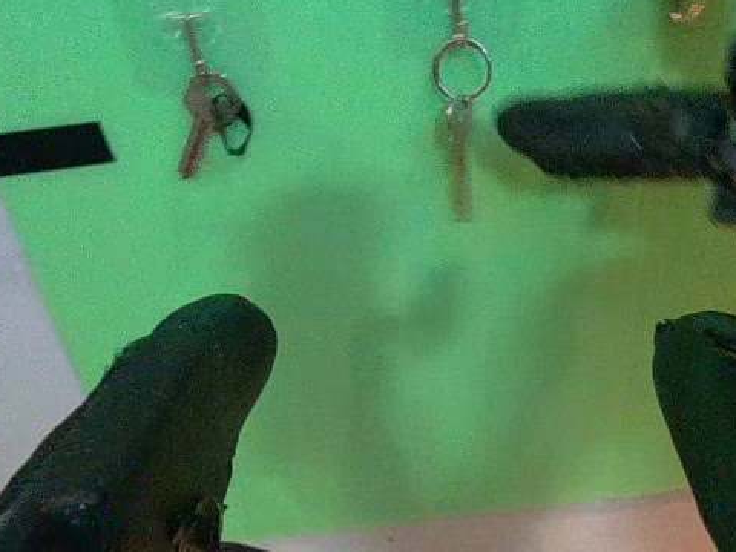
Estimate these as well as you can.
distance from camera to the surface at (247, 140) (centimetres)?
26.5
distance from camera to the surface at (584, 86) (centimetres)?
26.0
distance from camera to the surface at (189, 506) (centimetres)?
7.3
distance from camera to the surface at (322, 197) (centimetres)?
28.2
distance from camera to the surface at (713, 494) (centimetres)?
8.0
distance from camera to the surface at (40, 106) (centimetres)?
25.7
